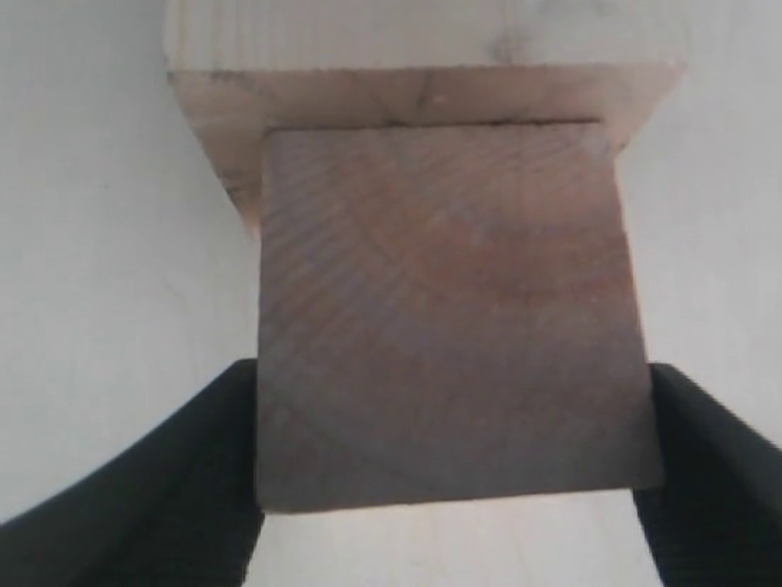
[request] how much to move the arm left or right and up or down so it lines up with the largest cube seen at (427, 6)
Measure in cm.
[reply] left 0 and up 7
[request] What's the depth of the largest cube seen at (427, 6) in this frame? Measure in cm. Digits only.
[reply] 9
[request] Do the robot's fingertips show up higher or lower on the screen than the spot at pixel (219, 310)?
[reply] lower
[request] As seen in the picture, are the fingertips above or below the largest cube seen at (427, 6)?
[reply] below
